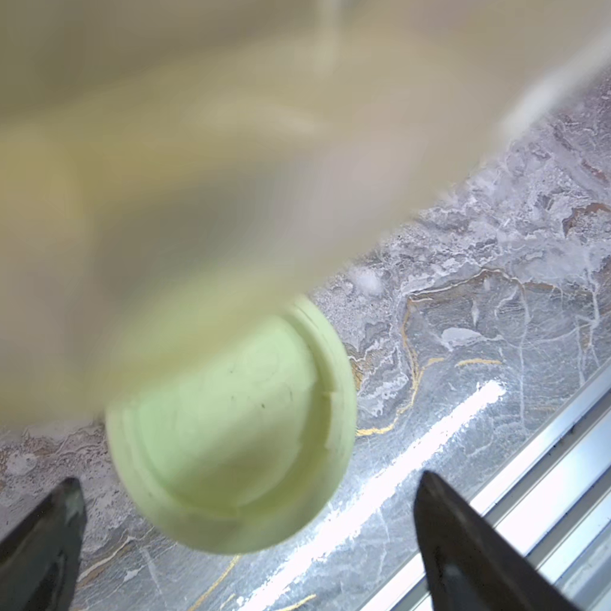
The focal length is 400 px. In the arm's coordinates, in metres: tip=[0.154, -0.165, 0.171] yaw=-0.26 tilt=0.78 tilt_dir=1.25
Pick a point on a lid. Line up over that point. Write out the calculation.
Lid: pixel (229, 442)
Spot straight below the gripper: (245, 470)
Gap right in the picture ≈ -0.005 m
Gap up in the picture ≈ 0.008 m
Picture right, in the arm's axes = (cos(yaw), sin(yaw)) = (cos(-0.26), sin(-0.26)) = (0.966, -0.257)
Picture up, in the arm's axes = (-sin(yaw), cos(yaw)) = (0.257, 0.966)
Move = gap right × picture right + gap up × picture up = -0.005 × (0.966, -0.257) + 0.008 × (0.257, 0.966) = (-0.003, 0.009) m
Goal = tip + move = (0.154, -0.165) + (-0.003, 0.009) = (0.151, -0.156) m
Length of the move = √((-0.003)² + 0.009²) = 0.009 m
Already lined up (within 0.02 m)? 0.009 < 0.02, so yes
